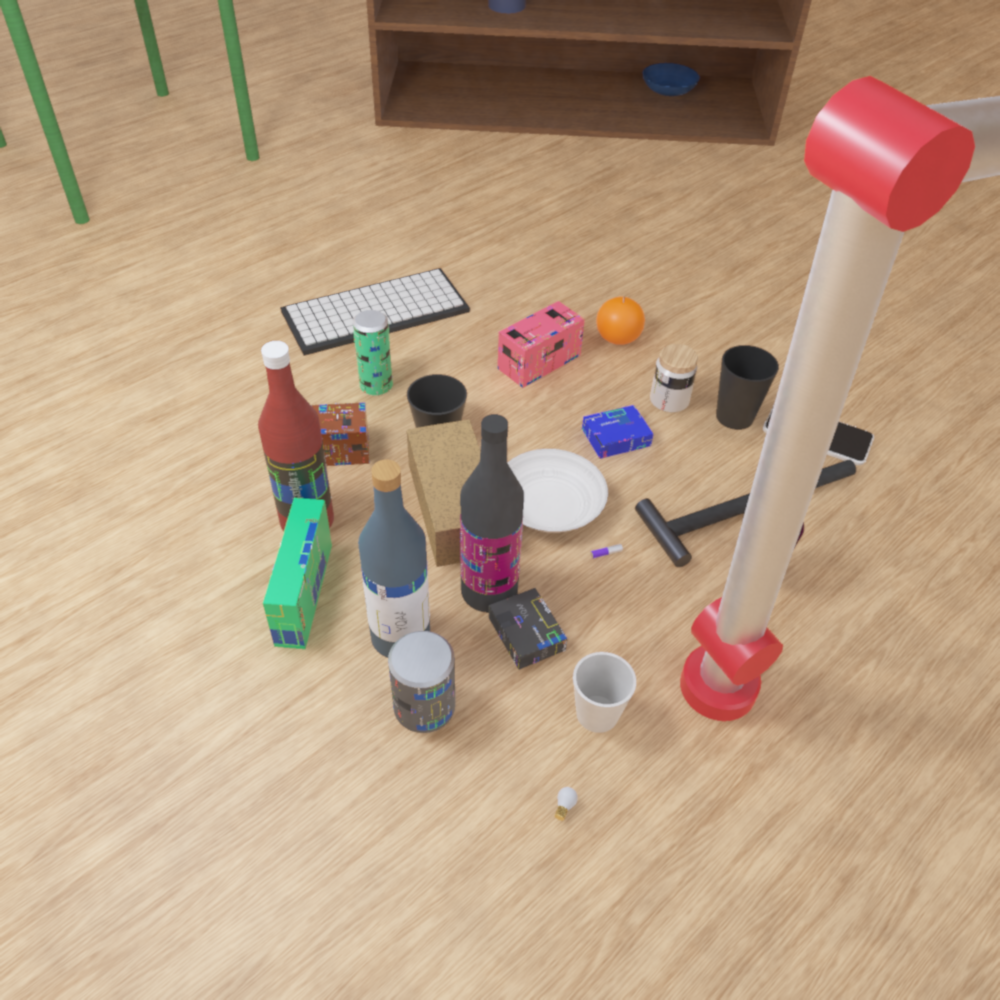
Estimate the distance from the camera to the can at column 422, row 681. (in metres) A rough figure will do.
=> 1.0 m
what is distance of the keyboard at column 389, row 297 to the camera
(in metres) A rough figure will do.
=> 1.6 m
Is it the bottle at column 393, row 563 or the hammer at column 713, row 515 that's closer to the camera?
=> the bottle
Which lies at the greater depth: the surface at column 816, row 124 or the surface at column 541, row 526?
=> the surface at column 541, row 526
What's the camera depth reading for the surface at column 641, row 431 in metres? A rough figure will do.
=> 1.4 m
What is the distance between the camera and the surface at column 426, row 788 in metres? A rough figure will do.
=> 1.1 m
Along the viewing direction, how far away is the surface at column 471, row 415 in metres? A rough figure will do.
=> 1.5 m
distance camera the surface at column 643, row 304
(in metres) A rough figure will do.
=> 1.7 m
